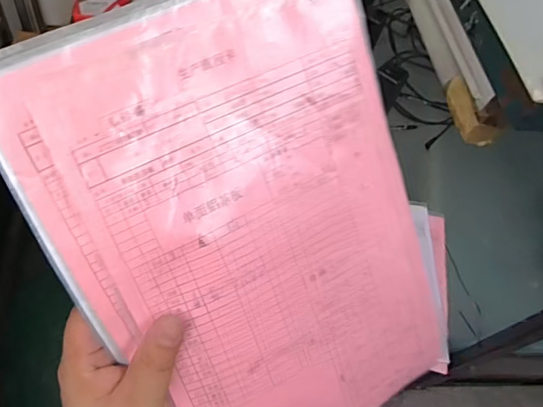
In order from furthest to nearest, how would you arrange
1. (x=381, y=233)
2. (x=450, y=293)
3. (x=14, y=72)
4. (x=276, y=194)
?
(x=450, y=293) → (x=381, y=233) → (x=276, y=194) → (x=14, y=72)

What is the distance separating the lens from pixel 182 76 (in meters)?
0.271

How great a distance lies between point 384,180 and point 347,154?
3.4 cm

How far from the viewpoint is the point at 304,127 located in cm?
30.8

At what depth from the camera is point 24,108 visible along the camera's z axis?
234 mm

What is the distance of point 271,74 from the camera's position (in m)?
0.293

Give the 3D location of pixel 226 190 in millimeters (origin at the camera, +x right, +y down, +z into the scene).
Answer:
(-29, -8, 285)

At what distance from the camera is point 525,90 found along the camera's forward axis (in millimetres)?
292

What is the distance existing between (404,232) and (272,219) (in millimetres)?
106

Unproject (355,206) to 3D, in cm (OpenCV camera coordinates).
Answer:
(5.6, 0.2, 32.8)

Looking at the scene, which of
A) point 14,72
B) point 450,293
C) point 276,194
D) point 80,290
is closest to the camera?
point 14,72

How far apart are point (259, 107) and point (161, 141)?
0.220ft

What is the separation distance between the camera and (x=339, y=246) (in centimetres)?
32.7

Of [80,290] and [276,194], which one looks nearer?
[80,290]

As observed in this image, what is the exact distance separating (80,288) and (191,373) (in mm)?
92

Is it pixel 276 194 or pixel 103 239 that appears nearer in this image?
pixel 103 239

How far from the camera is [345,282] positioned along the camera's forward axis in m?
0.331

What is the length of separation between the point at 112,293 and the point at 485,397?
0.951 meters

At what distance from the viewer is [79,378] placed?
0.872ft

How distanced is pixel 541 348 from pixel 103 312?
798mm

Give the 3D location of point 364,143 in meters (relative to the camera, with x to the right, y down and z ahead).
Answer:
(0.061, -0.040, 0.326)

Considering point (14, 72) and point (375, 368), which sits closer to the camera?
point (14, 72)

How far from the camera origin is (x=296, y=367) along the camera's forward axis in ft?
1.050
